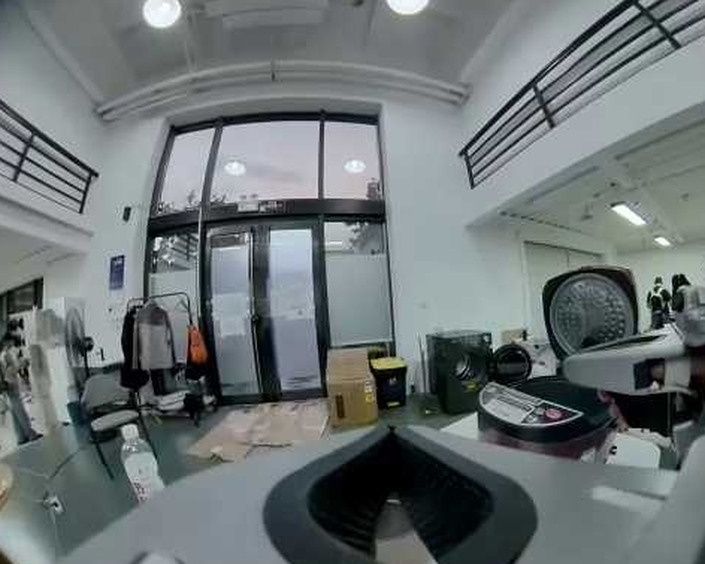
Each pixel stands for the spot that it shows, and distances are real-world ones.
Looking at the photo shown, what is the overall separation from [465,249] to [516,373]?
187.7 cm

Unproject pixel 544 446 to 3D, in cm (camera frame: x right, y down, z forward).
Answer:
(27.6, 23.5, 20.1)

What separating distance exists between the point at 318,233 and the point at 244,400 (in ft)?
8.015

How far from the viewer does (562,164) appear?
4.844ft

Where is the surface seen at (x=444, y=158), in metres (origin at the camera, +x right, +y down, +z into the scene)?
(1.375, -1.995, 3.232)

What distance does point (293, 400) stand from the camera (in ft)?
8.890

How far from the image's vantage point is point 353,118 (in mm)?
3491

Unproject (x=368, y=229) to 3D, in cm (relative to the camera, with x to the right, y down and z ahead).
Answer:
(21.4, -76.3, 323.6)

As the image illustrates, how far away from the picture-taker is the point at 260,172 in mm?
3153

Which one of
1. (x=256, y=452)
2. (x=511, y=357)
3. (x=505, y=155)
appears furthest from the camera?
(x=505, y=155)

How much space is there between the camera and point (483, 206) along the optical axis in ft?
8.897

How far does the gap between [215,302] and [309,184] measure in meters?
2.047

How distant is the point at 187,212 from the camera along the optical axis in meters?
2.868

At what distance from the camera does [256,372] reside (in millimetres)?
2733

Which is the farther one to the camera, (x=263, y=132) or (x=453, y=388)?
(x=263, y=132)

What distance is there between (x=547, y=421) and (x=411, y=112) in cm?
439.7

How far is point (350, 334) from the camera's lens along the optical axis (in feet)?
9.828

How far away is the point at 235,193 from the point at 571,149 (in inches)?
154.09

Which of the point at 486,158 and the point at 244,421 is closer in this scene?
the point at 244,421

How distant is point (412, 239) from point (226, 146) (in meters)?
3.173

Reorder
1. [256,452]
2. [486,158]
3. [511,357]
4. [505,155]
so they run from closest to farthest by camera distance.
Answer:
[256,452], [511,357], [505,155], [486,158]

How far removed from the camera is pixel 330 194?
3.224 m

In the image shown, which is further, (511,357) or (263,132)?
(263,132)
